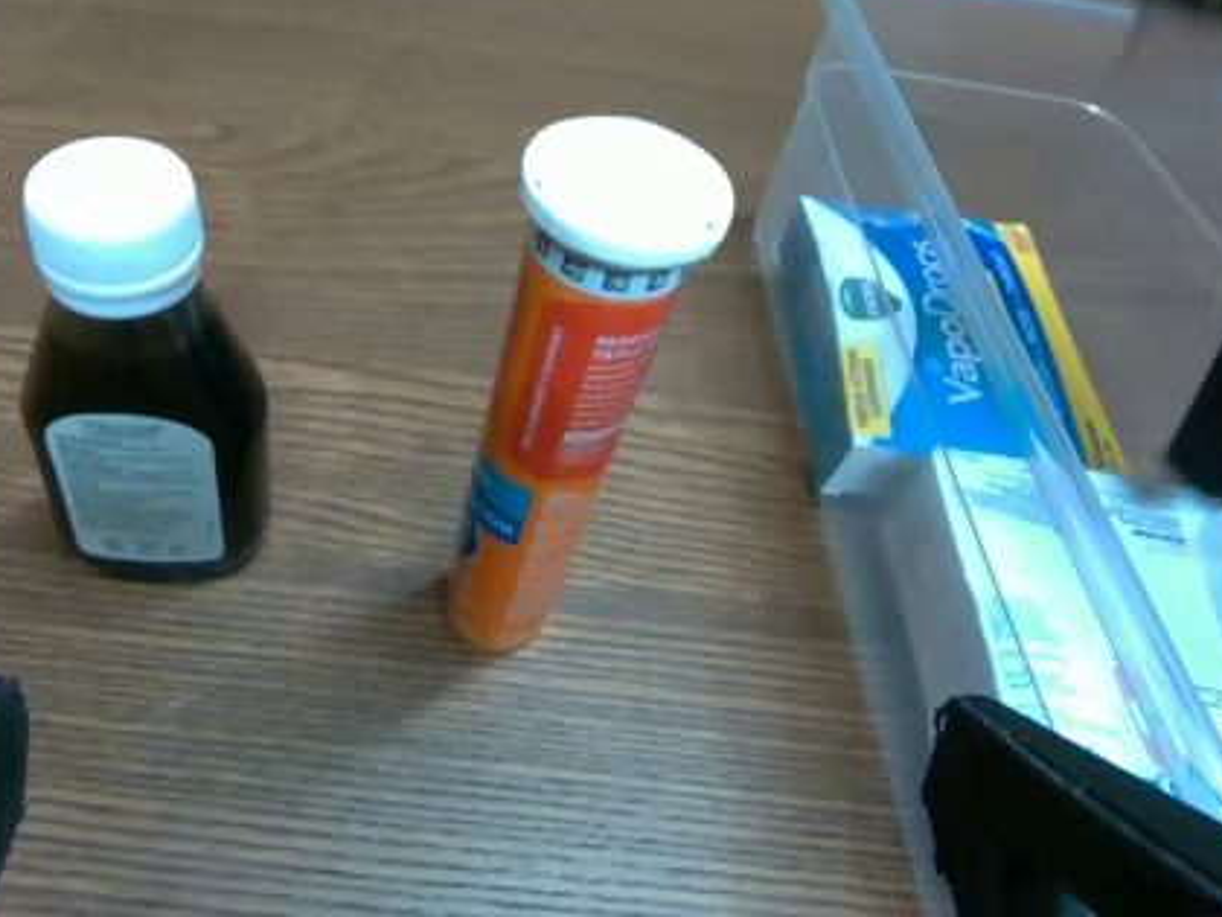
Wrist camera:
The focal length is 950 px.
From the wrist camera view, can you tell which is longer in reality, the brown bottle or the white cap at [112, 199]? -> The brown bottle.
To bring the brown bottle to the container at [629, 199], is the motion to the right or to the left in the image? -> Right.
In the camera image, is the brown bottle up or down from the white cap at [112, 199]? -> Down.
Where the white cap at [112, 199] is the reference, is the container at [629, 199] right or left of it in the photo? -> Right.
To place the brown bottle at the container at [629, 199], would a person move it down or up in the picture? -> Up.
